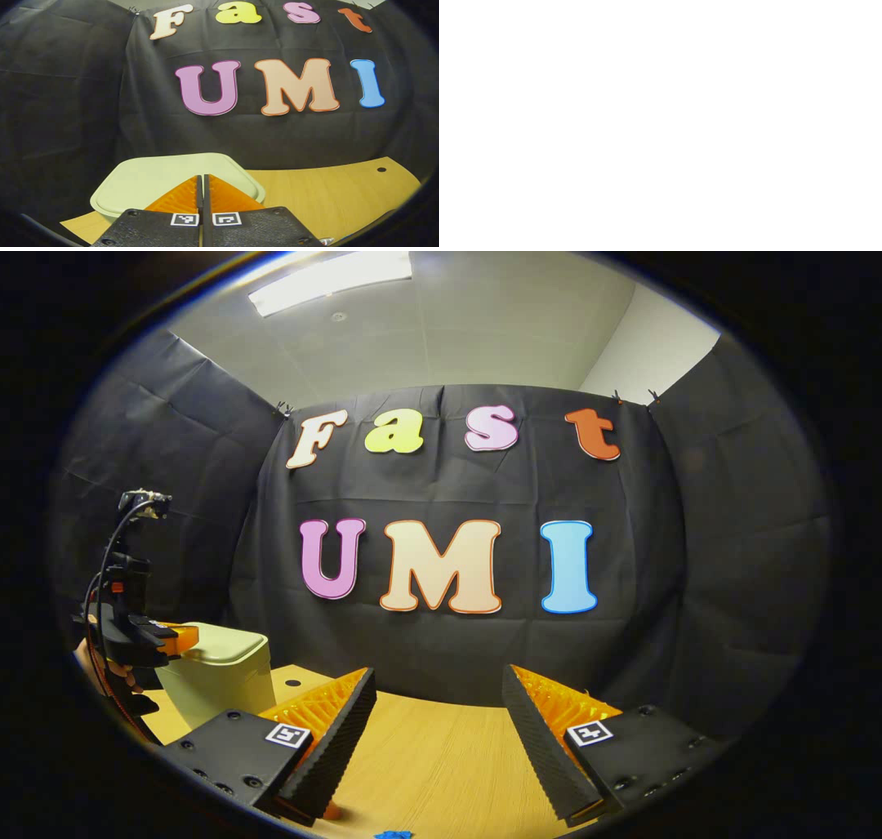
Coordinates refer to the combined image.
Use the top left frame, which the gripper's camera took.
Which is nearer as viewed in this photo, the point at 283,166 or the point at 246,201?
the point at 246,201

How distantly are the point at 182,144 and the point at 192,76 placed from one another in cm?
38.6

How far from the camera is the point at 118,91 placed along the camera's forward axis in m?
0.76

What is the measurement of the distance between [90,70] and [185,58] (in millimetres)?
474

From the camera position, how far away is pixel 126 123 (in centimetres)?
79.7

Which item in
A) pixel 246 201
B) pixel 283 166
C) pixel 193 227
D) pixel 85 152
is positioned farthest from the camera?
pixel 283 166

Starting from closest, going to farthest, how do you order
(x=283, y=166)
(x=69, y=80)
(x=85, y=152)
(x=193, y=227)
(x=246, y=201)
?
(x=193, y=227) < (x=246, y=201) < (x=69, y=80) < (x=85, y=152) < (x=283, y=166)

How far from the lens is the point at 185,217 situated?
7.5 centimetres

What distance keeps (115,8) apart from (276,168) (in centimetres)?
144.9

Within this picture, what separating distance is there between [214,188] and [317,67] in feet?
2.30

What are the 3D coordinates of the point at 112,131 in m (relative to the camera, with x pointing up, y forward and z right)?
(-0.055, 0.723, -0.557)

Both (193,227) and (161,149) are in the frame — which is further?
(161,149)

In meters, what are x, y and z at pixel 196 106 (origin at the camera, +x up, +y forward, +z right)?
(0.090, 0.739, -0.106)

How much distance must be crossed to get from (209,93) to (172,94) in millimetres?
194

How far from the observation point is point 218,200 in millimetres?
104

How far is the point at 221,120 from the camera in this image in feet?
2.37

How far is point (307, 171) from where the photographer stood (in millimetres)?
653

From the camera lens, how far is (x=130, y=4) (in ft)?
2.81

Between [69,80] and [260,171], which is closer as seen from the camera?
[69,80]

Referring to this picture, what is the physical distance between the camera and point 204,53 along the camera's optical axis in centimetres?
70.1

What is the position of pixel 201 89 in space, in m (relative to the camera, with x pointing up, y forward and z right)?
(0.171, 0.719, -0.083)

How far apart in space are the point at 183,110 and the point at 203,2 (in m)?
0.77

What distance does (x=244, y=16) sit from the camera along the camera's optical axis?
2.172ft
